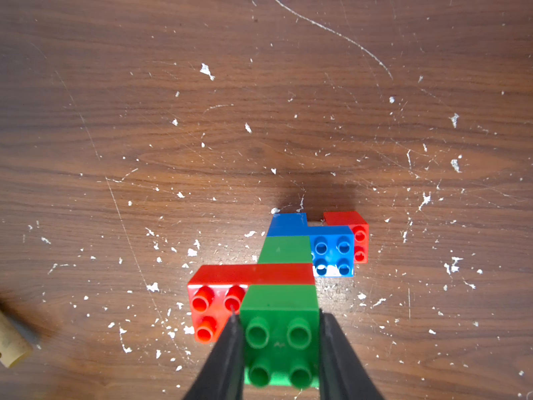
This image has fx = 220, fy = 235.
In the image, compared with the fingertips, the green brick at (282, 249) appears higher.
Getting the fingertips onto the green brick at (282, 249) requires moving 0.4 cm right, 0.2 cm up and 4.9 cm forward.
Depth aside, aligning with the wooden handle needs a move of 29.4 cm left and 15.2 cm down.
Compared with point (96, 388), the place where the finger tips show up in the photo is higher.
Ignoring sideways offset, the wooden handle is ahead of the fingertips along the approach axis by 9.4 cm.
